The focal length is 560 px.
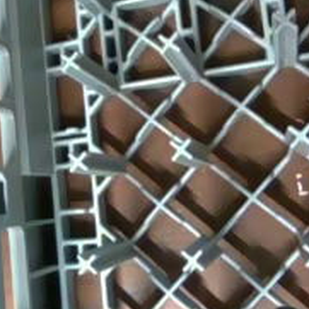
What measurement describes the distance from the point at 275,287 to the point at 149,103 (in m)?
0.135

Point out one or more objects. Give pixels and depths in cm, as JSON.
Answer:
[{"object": "grey rack", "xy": [253, 106], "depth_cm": 35.8}]

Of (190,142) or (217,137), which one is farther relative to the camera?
(217,137)

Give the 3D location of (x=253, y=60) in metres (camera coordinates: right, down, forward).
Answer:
(0.057, -0.057, 0.358)

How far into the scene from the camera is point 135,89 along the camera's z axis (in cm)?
36.6

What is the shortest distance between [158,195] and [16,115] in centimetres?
10.3

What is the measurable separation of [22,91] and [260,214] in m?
0.162

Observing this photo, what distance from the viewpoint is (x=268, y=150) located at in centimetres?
35.7

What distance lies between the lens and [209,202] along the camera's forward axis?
36.4 centimetres

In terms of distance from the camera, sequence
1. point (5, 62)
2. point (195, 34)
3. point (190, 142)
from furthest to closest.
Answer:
point (195, 34) > point (5, 62) > point (190, 142)

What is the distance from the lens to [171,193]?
352 mm

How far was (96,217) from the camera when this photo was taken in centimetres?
36.2

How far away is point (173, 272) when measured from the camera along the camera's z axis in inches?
14.37

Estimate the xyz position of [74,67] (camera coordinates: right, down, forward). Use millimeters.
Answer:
(-43, -47, 295)

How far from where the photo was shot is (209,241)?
1.050 feet

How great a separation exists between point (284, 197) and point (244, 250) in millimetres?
39

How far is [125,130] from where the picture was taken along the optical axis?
37.5cm
